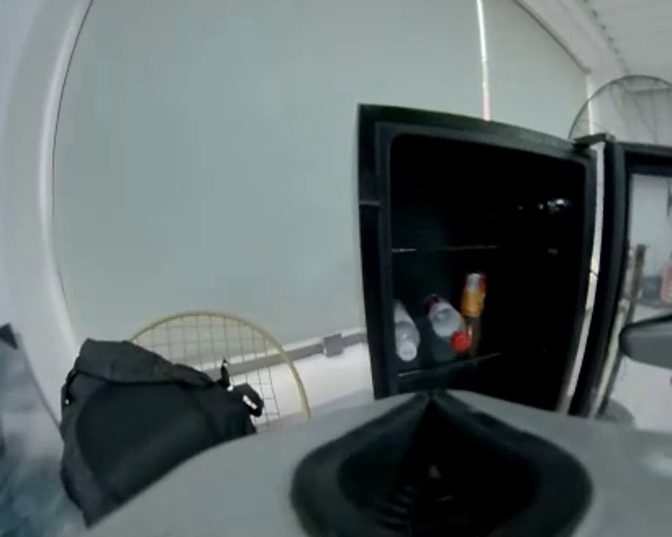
Question: does the point at <420, 251> sit further than 120 centimeters away from the lens
True or false?
Answer: False.

Question: Please tell me the depth of the point at <310, 408> as seen from the camera. (in centimetres) Reply in plain English.
Answer: Roughly 78.5 centimeters.

Question: What is the Euclidean distance between the point at <404, 45> and the point at <454, 112> in centimetres? Reply in plain English.
Answer: approx 38.7 centimeters

